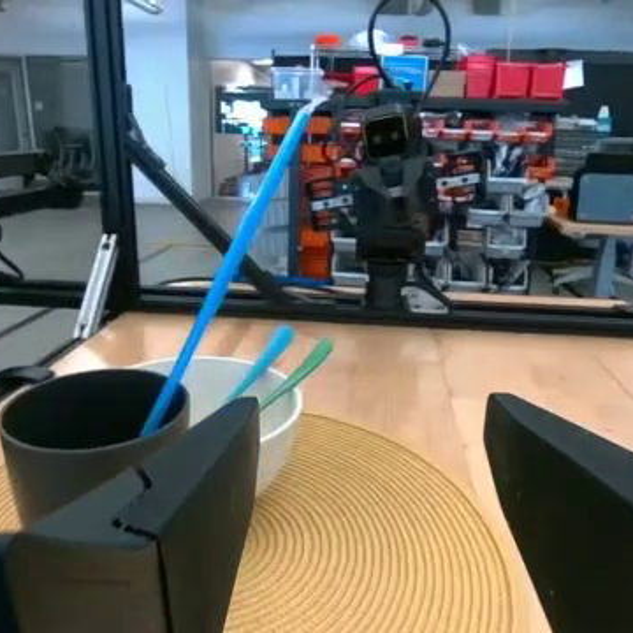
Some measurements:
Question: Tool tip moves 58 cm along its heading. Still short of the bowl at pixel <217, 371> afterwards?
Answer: no

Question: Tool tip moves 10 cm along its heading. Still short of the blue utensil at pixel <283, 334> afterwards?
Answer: yes

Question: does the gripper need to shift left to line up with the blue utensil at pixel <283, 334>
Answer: yes

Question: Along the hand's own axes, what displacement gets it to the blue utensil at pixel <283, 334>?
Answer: 1.4 in left, 4.2 in down, 12.0 in forward

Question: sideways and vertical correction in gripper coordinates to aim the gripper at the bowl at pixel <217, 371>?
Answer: 3.4 in left, 5.3 in down

